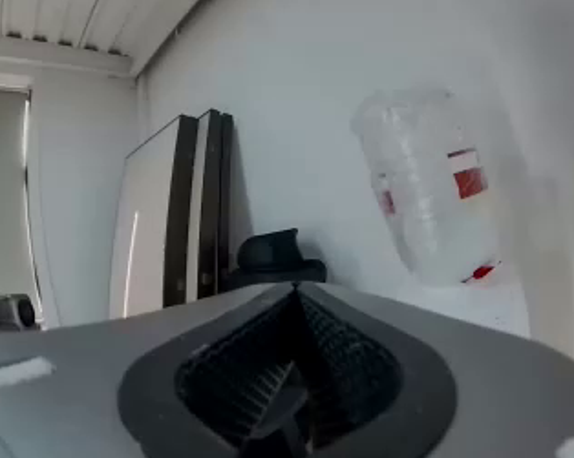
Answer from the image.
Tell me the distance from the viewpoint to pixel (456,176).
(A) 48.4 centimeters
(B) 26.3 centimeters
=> (A)
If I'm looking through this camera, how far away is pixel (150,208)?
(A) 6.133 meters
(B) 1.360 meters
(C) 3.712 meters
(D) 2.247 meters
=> (B)
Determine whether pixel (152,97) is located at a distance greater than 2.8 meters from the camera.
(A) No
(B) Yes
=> (A)
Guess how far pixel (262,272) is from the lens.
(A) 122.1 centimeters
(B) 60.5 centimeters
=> (A)
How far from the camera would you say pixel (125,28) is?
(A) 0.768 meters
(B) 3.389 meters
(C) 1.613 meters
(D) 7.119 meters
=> (C)
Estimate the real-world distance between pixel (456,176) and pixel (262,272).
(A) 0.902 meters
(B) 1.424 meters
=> (A)
